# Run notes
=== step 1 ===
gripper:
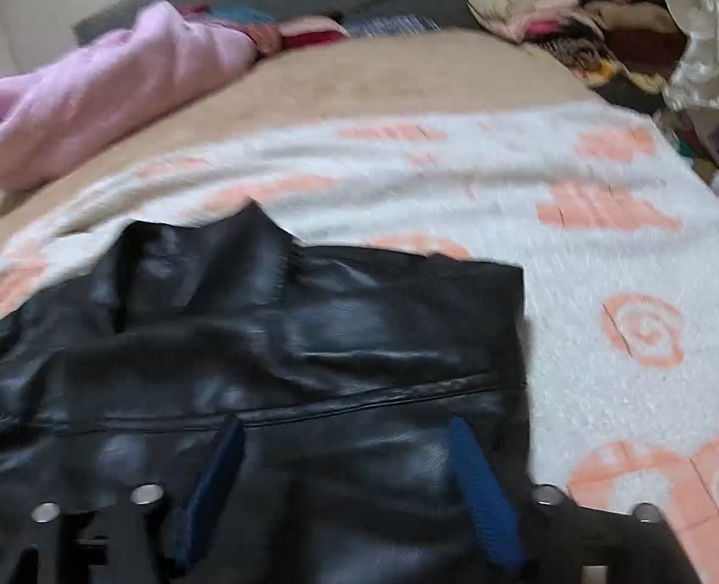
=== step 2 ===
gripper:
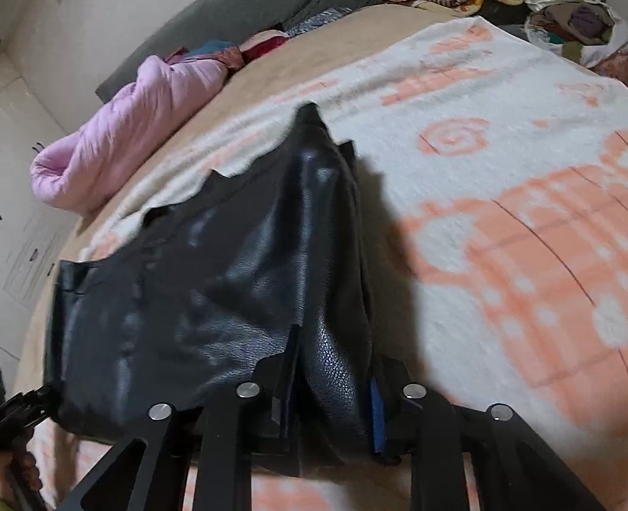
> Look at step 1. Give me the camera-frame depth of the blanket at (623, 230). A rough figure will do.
0.24 m.
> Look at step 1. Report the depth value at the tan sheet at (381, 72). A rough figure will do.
0.70 m.
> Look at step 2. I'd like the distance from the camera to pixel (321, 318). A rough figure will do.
0.10 m.
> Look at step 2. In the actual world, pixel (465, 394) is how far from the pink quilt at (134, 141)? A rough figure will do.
1.13 m.
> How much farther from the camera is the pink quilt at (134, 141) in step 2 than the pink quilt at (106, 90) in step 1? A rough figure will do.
0.20 m.
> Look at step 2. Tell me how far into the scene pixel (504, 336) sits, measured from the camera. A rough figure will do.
0.11 m.
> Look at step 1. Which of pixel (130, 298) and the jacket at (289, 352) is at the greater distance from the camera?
Pixel (130, 298).
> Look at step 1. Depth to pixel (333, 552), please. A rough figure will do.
0.10 m.
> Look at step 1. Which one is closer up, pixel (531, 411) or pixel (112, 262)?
Pixel (531, 411).
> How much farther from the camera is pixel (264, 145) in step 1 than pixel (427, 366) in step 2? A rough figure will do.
0.29 m.
